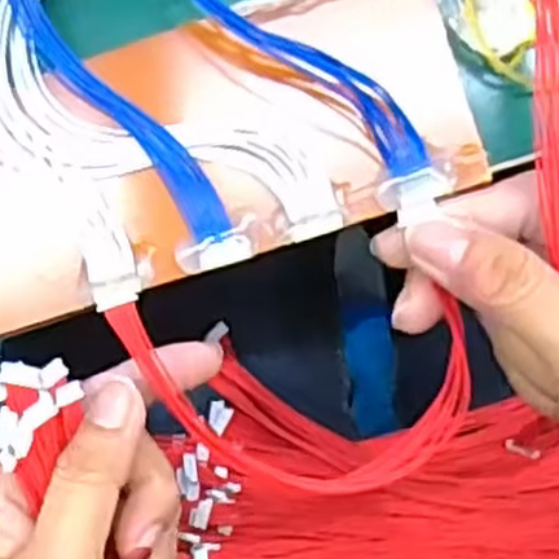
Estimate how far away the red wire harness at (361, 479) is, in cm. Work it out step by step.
Edge pixels: (93, 298), (467, 398)
Real span ≈ 12.3 cm
Span in pixels = sqrt((467 - 93)^2 + (398 - 298)^2) = 387 px
Focal length ≈ 960 px
Distance from the camera = focal length * real span / span in pixels = 960 * 12.3 / 387 = 30.5 cm
